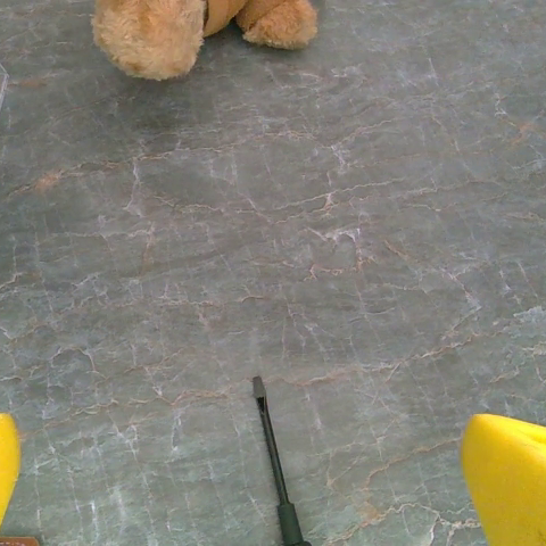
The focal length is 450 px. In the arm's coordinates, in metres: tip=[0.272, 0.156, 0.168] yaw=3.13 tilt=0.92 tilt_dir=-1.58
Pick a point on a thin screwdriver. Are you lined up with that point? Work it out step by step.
Thin screwdriver: pixel (270, 449)
Going straight down, the gripper lands at: (242, 468)
Offset right in the image: about 0.015 m
Offset up in the image: about 0.009 m
Image right, in the arm's axes = (cos(yaw), sin(yaw)) = (cos(3.13), sin(3.13)) = (-1.000, 0.012)
Image up, in the arm's axes = (-sin(yaw), cos(yaw)) = (-0.012, -1.000)
Move = offset right * image right + offset up * image up = 0.015 * (-1.000, 0.012) + 0.009 * (-0.012, -1.000) = (-0.015, -0.009) m
Goal = tip + move = (0.272, 0.156) + (-0.015, -0.009) = (0.257, 0.147) m
Length of the move = sqrt((-0.015)^2 + (-0.009)^2) = 0.017 m
Lined up (within 0.02 m)? 0.017 < 0.02, so yes
